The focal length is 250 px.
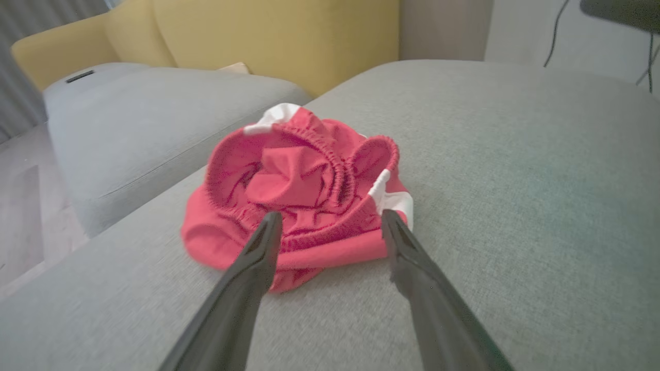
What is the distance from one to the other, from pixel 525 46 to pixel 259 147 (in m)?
0.895

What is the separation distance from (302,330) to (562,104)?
0.385m

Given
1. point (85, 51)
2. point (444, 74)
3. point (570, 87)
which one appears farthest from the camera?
point (85, 51)

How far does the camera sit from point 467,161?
0.777ft

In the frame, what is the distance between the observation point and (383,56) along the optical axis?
0.722 meters

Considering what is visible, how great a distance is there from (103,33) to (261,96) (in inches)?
91.76

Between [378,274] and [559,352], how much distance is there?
0.103m

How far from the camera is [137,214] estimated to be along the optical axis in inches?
10.86

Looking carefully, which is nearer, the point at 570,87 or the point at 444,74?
the point at 570,87

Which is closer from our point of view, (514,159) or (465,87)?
(514,159)

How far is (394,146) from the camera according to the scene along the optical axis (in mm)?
165

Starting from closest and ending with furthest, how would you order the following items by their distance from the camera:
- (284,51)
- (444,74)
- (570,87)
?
(570,87)
(444,74)
(284,51)

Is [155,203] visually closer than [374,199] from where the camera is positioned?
No

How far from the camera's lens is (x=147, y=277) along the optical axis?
195mm

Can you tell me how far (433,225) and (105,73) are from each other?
1.775 m

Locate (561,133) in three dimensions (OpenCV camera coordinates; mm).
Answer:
(243, -66, 254)

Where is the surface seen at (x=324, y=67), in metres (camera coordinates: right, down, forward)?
(-0.015, -0.334, 0.644)

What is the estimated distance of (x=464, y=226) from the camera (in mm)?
185

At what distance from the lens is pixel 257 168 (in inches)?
7.57

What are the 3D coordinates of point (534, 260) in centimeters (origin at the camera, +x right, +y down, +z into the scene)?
(13.4, 4.2, 16.1)

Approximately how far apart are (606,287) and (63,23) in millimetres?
3909

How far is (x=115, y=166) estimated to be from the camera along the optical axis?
444mm

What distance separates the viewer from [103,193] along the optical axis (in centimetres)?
41.6
